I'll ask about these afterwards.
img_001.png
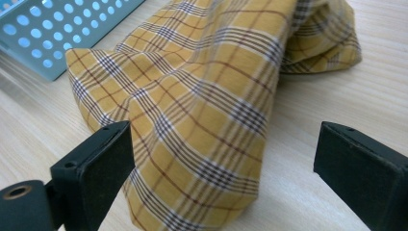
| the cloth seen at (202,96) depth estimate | 10.5 cm |
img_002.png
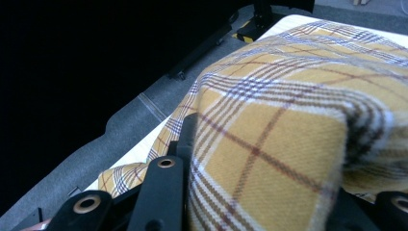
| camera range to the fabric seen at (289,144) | 5.5 cm |
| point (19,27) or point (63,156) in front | point (19,27) |
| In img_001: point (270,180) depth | 16.1 cm |
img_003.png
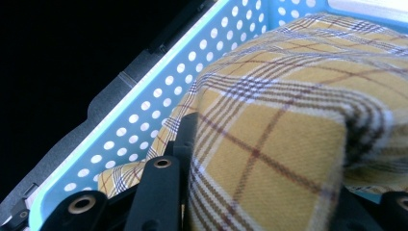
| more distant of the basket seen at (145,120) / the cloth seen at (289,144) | the basket |
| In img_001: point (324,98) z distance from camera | 18.7 cm |
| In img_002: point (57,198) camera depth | 118.4 cm |
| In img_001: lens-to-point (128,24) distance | 29.3 cm |
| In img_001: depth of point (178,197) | 10.2 cm |
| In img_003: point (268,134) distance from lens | 6.2 cm |
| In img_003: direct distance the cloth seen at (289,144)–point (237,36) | 18.2 cm |
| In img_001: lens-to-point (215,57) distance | 11.0 cm |
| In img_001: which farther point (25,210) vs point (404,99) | point (404,99) |
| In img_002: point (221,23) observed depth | 141.0 cm |
